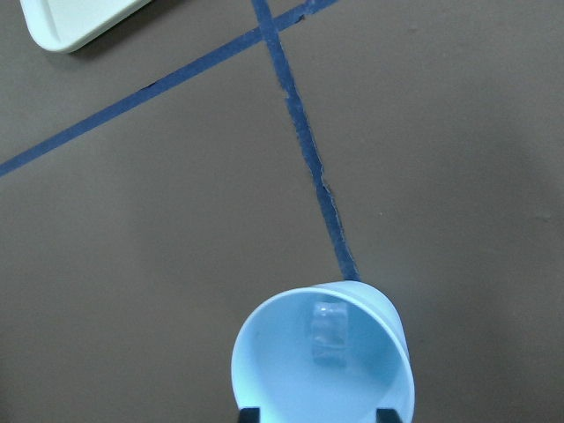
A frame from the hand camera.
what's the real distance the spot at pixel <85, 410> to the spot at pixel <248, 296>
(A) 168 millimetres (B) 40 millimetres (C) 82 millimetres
A
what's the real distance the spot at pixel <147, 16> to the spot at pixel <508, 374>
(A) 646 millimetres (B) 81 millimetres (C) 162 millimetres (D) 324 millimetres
D
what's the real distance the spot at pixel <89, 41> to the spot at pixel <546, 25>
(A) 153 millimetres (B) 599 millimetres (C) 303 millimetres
C
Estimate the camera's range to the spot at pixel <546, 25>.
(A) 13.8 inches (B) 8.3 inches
B
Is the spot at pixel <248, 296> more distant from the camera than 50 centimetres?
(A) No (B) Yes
A
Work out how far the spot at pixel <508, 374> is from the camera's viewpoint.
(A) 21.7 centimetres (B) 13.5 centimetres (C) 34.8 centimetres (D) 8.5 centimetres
A
